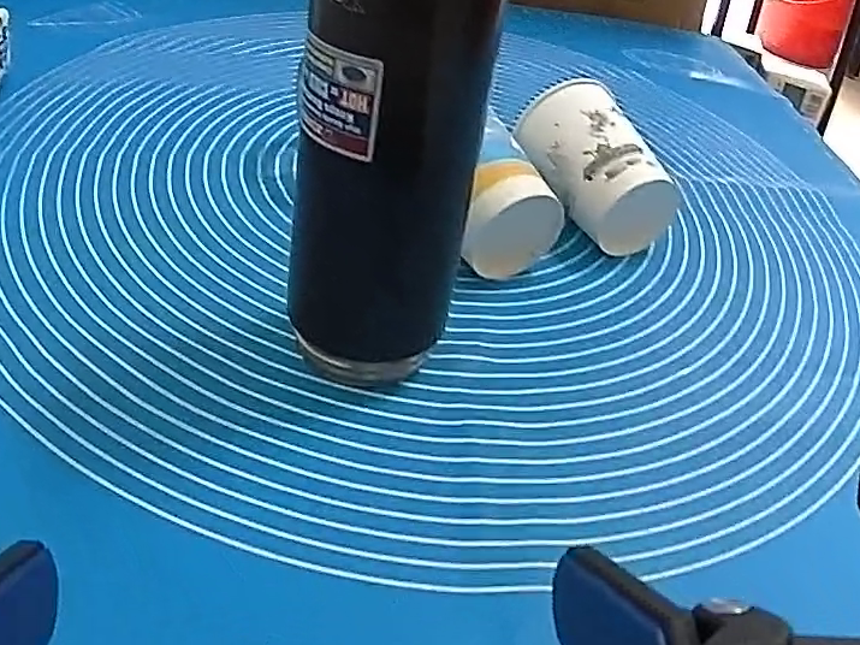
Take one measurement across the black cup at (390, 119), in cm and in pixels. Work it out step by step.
Physical size ≈ 6.3 cm
Edges: (297, 108), (485, 132)
Apparent size = √((485 - 297)² + (132 - 108)²) = 190 px
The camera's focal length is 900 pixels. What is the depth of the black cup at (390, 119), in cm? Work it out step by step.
Depth = focal length × physical size / apparent size = 900 × 6.3 / 190 = 29.8 cm
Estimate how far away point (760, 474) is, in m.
0.323
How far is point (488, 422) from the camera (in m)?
0.337
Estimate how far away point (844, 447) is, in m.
0.338
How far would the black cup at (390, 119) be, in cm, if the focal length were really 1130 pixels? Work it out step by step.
Depth = focal length × physical size / apparent size = 1130 × 6.3 / 190 = 37.5 cm
